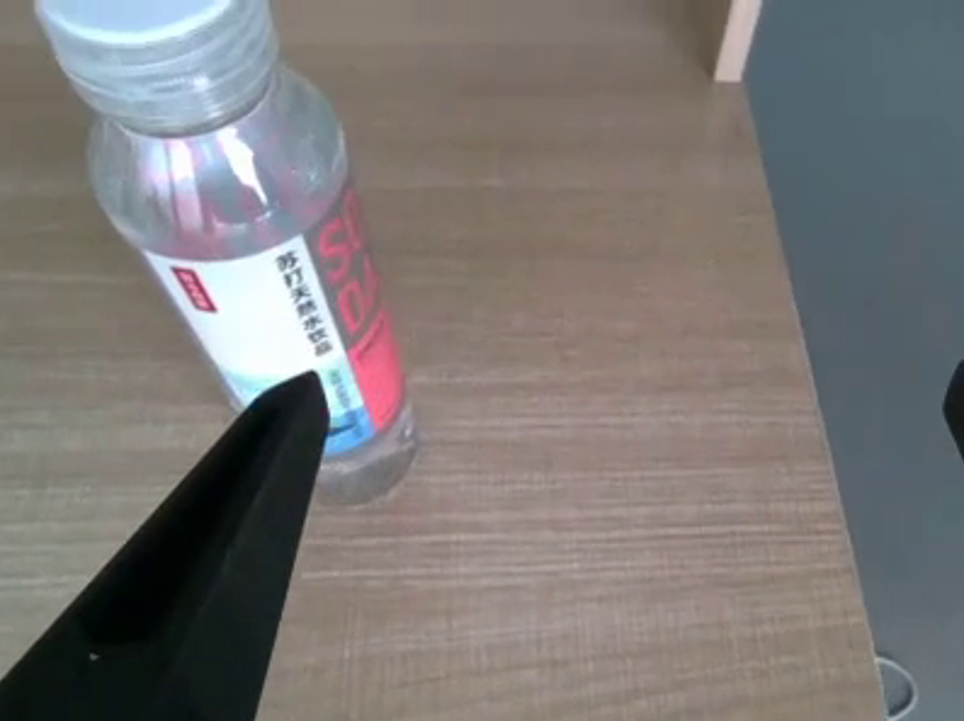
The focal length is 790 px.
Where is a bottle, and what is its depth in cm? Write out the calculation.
Pixel: (224, 192)
Endpoints: (151, 267), (357, 201)
Size in pixels = sqrt((357 - 151)^2 + (267 - 201)^2) = 216 px
Real size ≈ 4.9 cm
Distance = focal length * real size / size in pixels = 790 * 4.9 / 216 = 17.9 cm
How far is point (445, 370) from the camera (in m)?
0.34
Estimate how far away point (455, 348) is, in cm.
34.2
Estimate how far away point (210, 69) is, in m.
0.15
